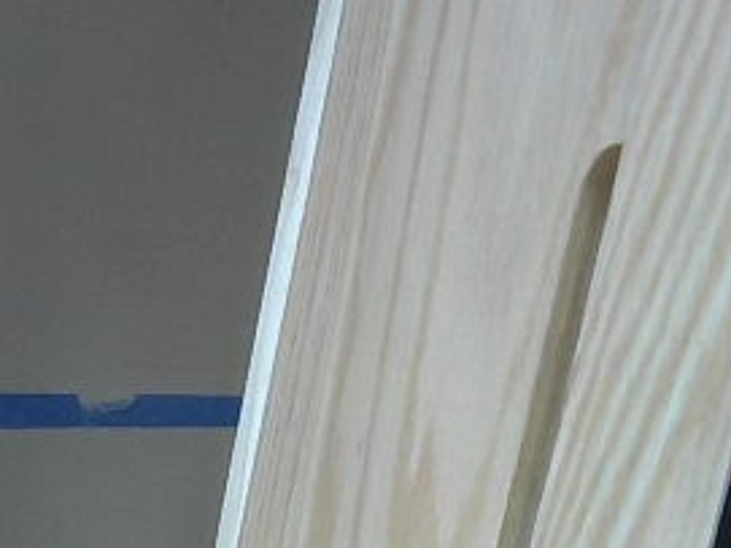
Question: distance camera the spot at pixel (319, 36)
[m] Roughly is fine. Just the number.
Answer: 0.36

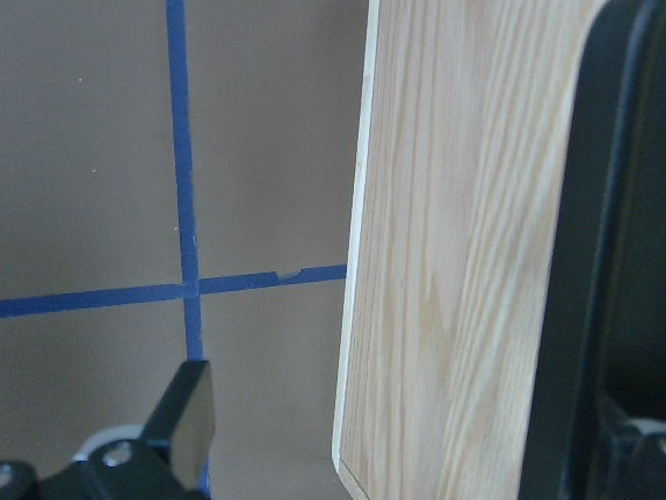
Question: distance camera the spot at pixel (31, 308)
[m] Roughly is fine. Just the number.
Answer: 0.30

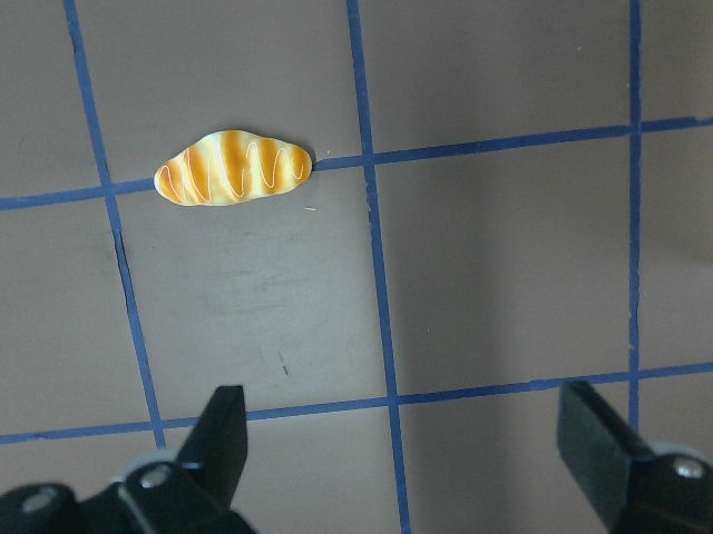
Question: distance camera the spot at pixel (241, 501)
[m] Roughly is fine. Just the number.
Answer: 0.55

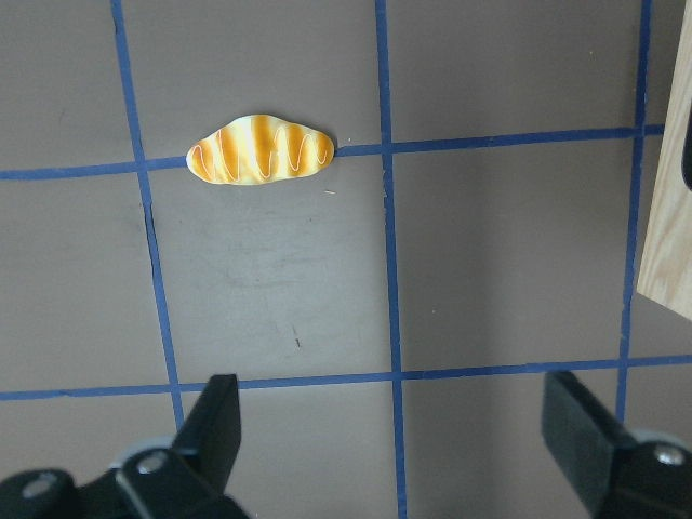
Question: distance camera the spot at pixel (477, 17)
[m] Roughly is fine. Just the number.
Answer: 0.46

